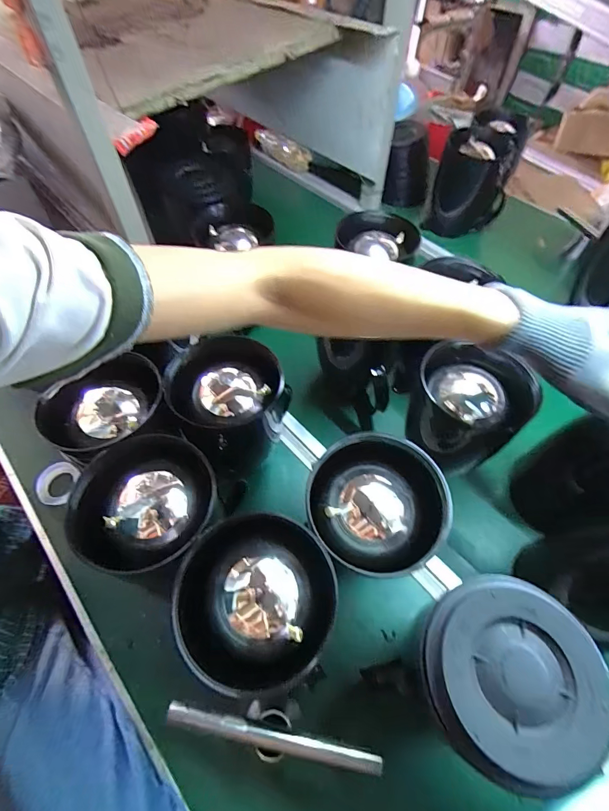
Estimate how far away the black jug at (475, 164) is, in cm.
83.0
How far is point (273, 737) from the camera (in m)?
0.344
